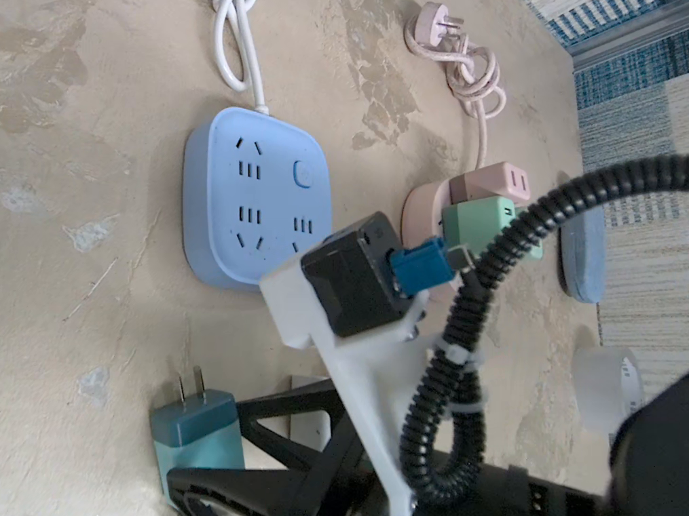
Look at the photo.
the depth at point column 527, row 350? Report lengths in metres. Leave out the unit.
0.582
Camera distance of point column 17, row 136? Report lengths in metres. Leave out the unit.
0.184
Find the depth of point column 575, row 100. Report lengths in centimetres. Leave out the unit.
85.2
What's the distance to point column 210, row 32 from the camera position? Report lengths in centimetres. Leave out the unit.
28.4
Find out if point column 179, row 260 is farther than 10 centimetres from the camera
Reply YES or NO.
YES
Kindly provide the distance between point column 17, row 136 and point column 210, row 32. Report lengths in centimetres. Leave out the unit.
14.6
